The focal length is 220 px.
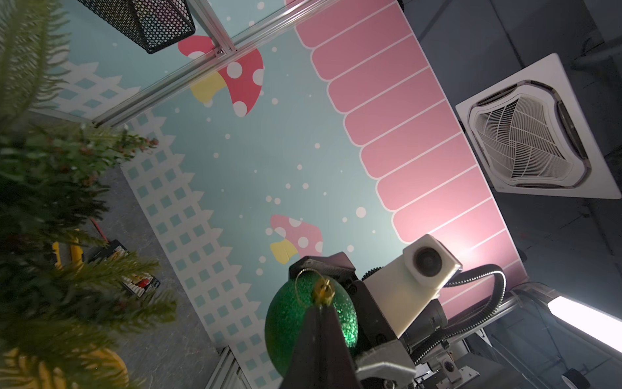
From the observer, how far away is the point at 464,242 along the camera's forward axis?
66.7 centimetres

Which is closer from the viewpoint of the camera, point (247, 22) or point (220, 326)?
point (247, 22)

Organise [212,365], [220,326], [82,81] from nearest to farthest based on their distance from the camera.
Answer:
[82,81] → [212,365] → [220,326]

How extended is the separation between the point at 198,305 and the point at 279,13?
2.746ft

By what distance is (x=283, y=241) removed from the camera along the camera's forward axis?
67.8 cm

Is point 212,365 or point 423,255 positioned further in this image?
point 212,365

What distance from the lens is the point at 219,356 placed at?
65.7 cm

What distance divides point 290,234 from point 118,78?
1.954 feet

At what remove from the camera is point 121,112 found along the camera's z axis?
64.1cm

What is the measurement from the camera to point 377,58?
0.620 meters

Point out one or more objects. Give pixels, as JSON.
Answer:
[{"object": "white ceiling vent", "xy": [529, 130]}]

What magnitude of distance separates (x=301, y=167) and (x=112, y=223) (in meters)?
0.481

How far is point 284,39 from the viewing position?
2.016ft

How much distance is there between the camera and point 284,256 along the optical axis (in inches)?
26.89

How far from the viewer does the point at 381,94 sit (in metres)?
0.629

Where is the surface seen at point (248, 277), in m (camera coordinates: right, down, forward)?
(-0.194, 0.240, 0.692)

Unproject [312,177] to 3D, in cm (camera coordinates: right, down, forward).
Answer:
(0.7, -4.9, 65.6)
